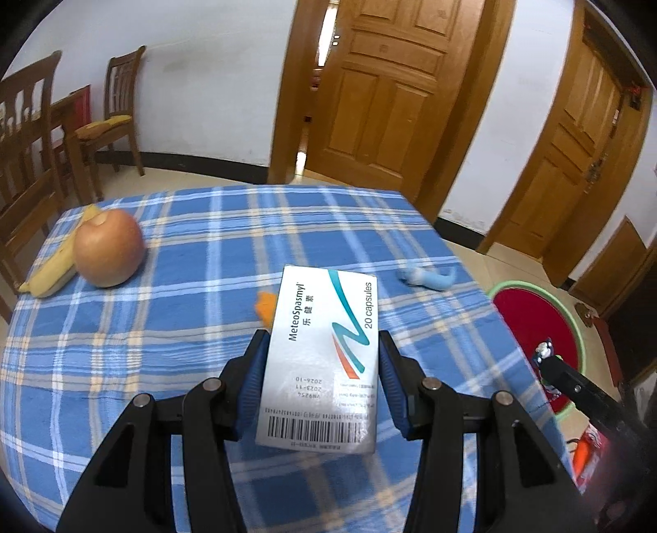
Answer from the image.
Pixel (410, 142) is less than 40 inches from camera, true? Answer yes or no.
No.
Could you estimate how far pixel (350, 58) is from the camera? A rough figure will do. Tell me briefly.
Somewhere near 42 inches.
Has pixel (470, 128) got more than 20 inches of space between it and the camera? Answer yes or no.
Yes.
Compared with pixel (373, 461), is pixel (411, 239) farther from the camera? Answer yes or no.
Yes.
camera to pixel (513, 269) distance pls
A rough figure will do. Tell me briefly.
Looks like 55 inches.
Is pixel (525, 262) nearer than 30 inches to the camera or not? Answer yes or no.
No.
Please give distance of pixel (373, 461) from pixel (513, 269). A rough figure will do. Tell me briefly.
~70 inches
